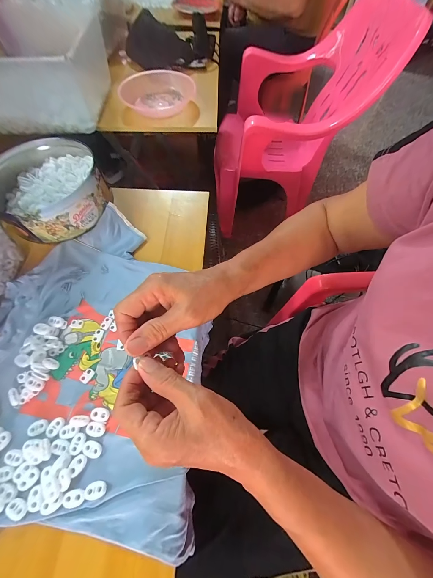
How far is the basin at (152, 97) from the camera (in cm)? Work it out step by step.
Opposite edges: (117, 93), (195, 93)
Physical span: about 20.6 cm
Span in pixels = 195 - 117 = 78 px
Focal length: about 240 px
Depth = focal length * physical span / span in pixels = 240 * 20.6 / 78 = 63.4 cm
